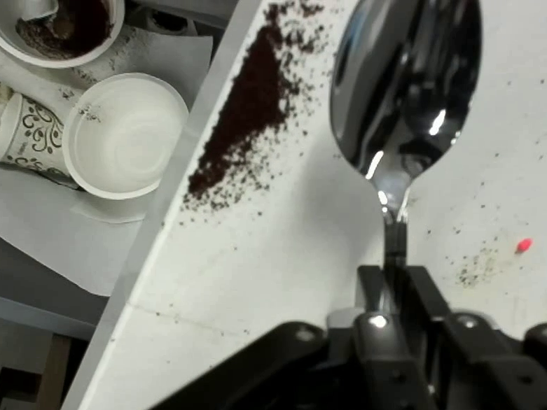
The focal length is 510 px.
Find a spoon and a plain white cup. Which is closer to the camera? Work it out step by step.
Spoon: pixel (407, 65), depth ≈ 14.2 cm
Plain white cup: pixel (127, 117), depth ≈ 62.7 cm
Comparison: 14.2 < 62.7
Closer to the camera: spoon
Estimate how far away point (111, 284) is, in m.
0.57
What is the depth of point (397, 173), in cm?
15.9
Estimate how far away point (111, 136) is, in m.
0.63
